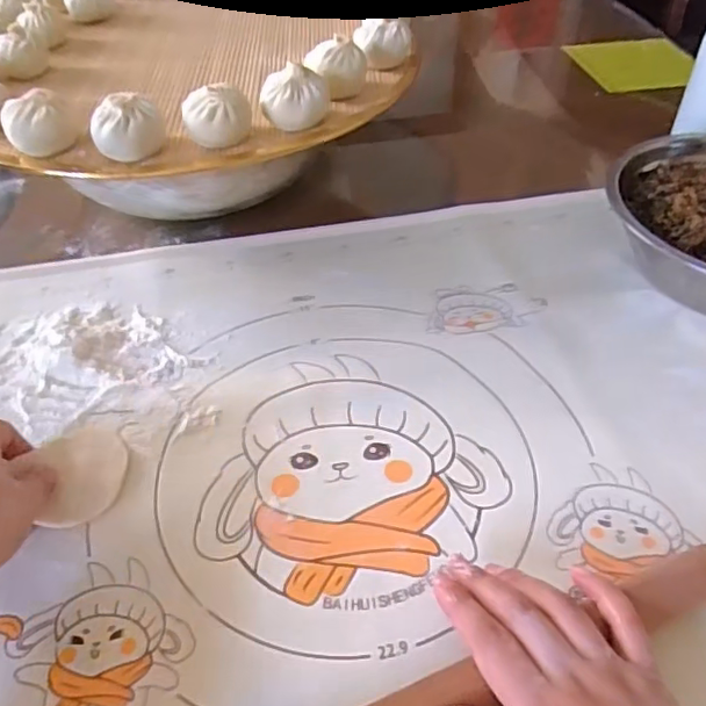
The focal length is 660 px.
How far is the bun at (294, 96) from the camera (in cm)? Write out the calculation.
Opposite edges: (259, 96), (330, 96)
Physical size ≈ 4.8 cm
Size in the image = 330 - 259 = 71 px
Distance = focal length × physical size / size in the image = 660 × 4.8 / 71 = 44.6 cm
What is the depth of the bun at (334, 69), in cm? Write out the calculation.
Opposite edges: (320, 42), (360, 92)
Physical size ≈ 4.7 cm
Size in the image = √((360 - 320)² + (92 - 42)²) = 64 px
Distance = focal length × physical size / size in the image = 660 × 4.7 / 64 = 48.5 cm
